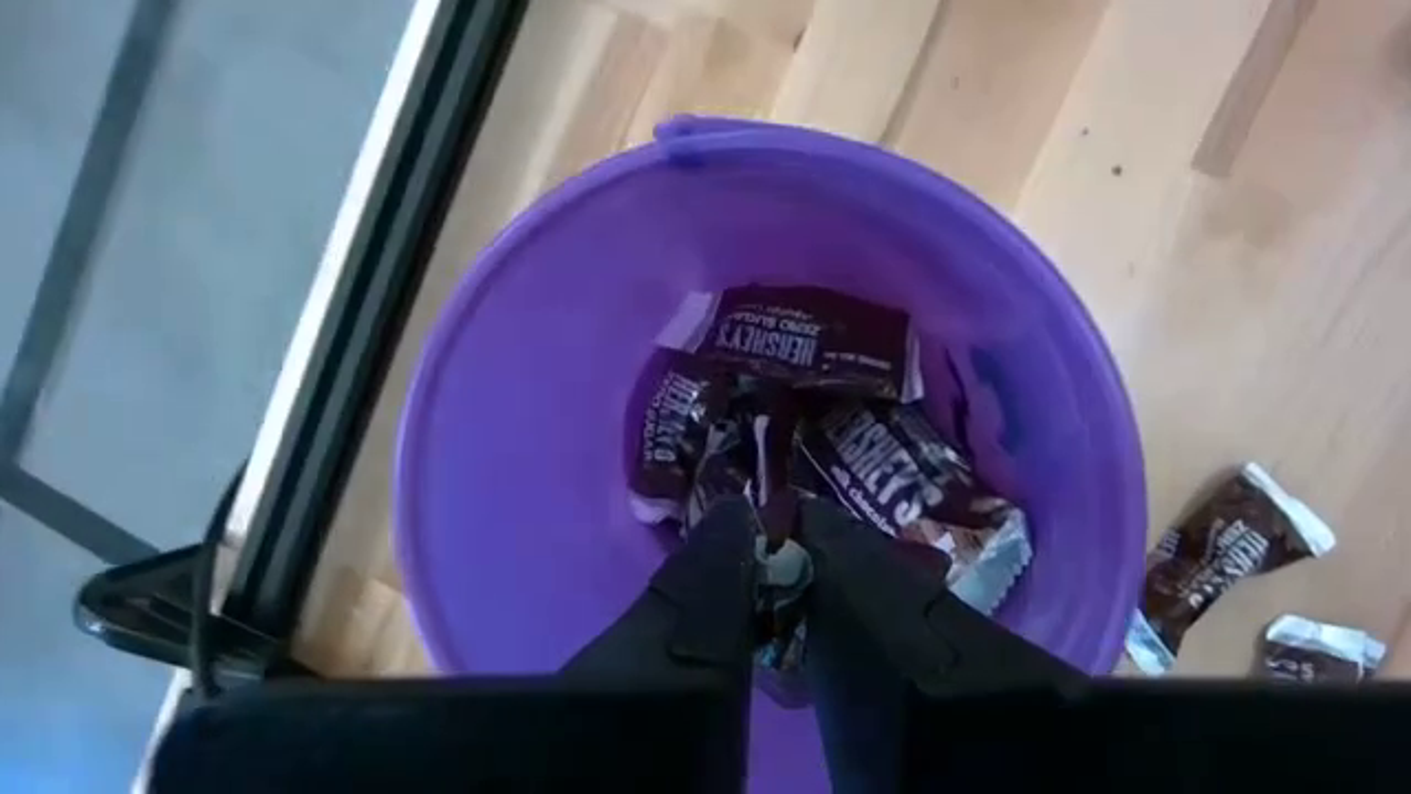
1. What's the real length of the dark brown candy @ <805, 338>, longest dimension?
7.1 centimetres
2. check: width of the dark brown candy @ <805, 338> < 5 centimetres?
yes
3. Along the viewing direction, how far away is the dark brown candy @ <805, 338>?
20.2 centimetres
